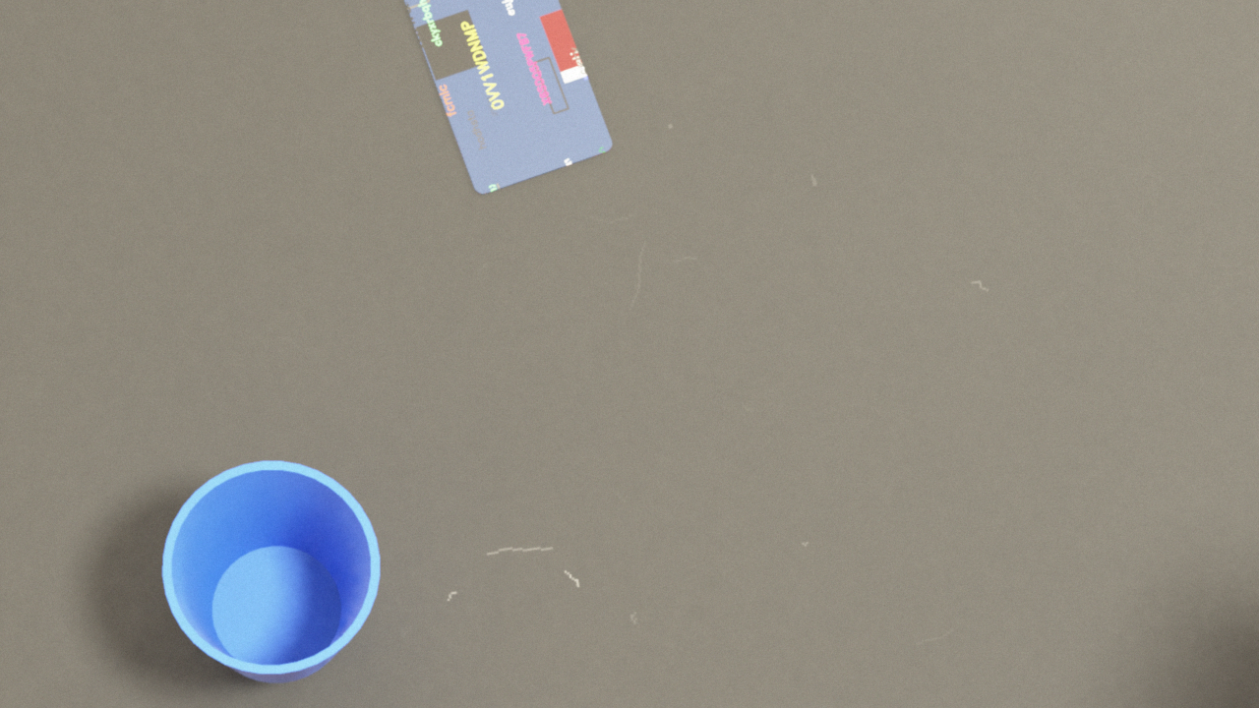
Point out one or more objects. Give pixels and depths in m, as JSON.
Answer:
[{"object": "cup", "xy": [271, 569], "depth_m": 1.906}]

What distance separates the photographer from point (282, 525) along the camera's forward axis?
188.7 centimetres

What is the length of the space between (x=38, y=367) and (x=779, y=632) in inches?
11.30

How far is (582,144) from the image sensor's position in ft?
6.401

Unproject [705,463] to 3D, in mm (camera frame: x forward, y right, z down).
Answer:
(1926, 28, 40)

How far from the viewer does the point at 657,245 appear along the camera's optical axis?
194.4 cm

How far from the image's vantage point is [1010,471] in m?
1.930

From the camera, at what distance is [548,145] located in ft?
6.399

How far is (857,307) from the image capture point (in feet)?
6.371

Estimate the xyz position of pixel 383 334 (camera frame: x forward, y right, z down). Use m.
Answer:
(1.932, -0.090, -0.007)

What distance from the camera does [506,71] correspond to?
1.956 meters

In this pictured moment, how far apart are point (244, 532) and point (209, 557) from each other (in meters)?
0.017

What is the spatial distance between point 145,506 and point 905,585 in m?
0.278

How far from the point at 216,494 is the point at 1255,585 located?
15.12 inches

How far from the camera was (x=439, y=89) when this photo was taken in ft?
6.409
